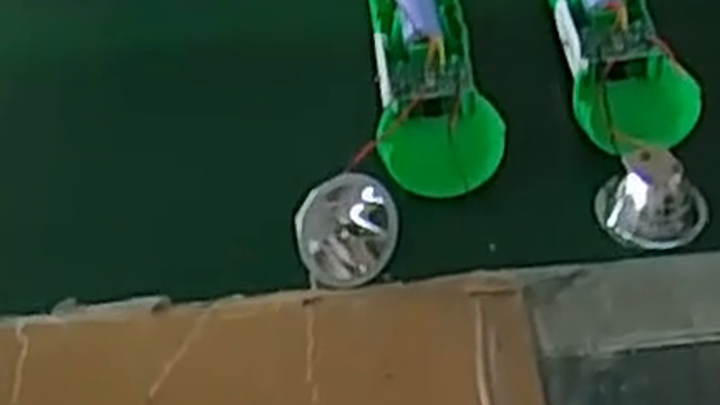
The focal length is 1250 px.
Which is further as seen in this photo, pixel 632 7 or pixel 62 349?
pixel 632 7

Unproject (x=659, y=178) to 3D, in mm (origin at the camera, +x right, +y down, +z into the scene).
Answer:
(113, -9, 469)

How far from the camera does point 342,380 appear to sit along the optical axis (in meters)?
0.434

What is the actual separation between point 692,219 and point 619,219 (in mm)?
27

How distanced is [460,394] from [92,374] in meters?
0.130

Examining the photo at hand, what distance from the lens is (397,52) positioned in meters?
0.520

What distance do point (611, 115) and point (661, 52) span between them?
0.104 ft

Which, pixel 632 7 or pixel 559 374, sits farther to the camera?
pixel 632 7

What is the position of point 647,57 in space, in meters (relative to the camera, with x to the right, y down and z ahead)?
(0.117, -0.059, 0.506)

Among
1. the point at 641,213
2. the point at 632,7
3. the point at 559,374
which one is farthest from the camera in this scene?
the point at 632,7

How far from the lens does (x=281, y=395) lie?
1.418 ft

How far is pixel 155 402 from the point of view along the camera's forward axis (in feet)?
1.420

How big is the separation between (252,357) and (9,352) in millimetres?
88

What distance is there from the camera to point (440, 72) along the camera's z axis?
506 millimetres

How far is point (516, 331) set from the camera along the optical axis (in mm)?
437

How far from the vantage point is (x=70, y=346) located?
0.448m

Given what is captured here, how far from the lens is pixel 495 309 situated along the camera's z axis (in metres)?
0.443

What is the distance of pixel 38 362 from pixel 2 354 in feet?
0.046

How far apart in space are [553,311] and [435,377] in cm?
5.1

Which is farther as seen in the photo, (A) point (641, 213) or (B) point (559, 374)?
(A) point (641, 213)

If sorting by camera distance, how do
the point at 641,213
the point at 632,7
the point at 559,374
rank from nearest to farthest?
the point at 559,374
the point at 641,213
the point at 632,7

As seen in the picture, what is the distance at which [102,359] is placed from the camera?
44.3 cm

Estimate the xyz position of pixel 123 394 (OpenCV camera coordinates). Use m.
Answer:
(-0.082, 0.067, 0.436)
